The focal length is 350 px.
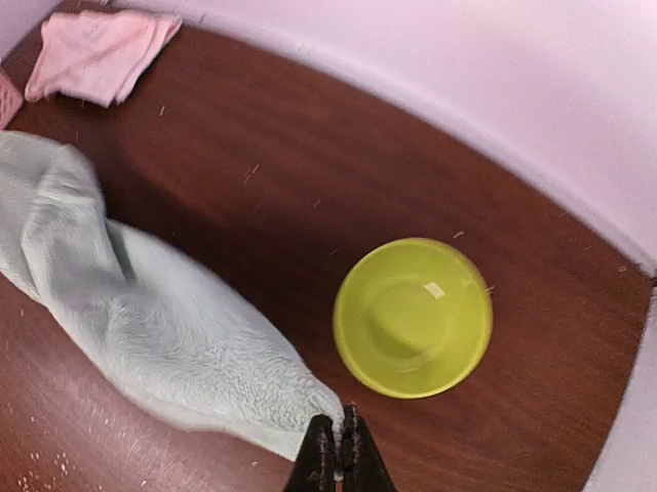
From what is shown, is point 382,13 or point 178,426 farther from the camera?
point 382,13

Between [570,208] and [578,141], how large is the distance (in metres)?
0.083

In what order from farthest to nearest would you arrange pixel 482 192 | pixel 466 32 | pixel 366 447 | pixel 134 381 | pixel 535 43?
1. pixel 482 192
2. pixel 466 32
3. pixel 535 43
4. pixel 134 381
5. pixel 366 447

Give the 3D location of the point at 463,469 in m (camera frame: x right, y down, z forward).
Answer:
(0.114, 0.199, 0.247)

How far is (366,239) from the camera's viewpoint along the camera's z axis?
0.305 m

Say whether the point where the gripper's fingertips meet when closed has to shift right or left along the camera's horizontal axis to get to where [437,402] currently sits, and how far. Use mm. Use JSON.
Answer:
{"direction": "right", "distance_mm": 87}

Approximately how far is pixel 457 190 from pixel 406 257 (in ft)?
0.362

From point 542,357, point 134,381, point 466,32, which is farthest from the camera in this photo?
point 542,357

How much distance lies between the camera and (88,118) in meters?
0.340

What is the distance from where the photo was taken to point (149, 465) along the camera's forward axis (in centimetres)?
23.8

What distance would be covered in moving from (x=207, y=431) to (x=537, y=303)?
0.320 m

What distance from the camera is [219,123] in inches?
13.26

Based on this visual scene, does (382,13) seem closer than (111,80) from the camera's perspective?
Yes

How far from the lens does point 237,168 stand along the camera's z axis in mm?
322

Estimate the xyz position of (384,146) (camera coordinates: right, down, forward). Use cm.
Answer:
(5.0, -9.7, 33.3)

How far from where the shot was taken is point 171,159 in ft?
1.061

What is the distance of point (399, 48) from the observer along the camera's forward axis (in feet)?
1.034

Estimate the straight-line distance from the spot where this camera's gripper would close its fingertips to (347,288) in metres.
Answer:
0.152

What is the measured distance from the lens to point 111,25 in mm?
348

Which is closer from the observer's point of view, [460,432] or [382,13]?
[460,432]

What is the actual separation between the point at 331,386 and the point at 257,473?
0.330 ft

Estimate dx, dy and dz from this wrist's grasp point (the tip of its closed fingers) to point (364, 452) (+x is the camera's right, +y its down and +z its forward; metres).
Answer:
(0.006, -0.007, -0.022)

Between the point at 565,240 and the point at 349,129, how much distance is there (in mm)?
255

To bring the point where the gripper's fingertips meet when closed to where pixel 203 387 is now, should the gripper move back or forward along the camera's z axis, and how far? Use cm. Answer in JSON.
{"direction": "forward", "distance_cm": 4.6}

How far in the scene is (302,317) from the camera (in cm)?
28.4

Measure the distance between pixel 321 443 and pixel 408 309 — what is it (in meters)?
0.211

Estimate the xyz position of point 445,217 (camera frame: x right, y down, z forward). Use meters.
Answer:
(0.104, -0.025, 0.313)
